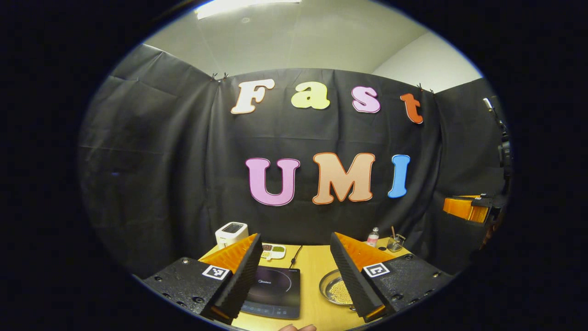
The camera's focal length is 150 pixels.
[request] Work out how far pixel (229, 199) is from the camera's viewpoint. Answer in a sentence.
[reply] From the viewpoint of this photo, pixel (229, 199) is 0.80 m away.
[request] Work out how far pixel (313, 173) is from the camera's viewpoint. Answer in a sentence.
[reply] From the viewpoint of this photo, pixel (313, 173) is 0.75 m away.
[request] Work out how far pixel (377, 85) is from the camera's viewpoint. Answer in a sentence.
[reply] From the viewpoint of this photo, pixel (377, 85) is 0.71 m away.
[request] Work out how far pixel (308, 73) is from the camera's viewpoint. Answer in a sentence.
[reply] From the viewpoint of this photo, pixel (308, 73) is 0.76 m away.
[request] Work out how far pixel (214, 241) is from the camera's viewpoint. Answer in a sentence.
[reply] From the viewpoint of this photo, pixel (214, 241) is 0.80 m away.
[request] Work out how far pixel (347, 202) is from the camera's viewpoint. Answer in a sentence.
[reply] From the viewpoint of this photo, pixel (347, 202) is 0.74 m away.
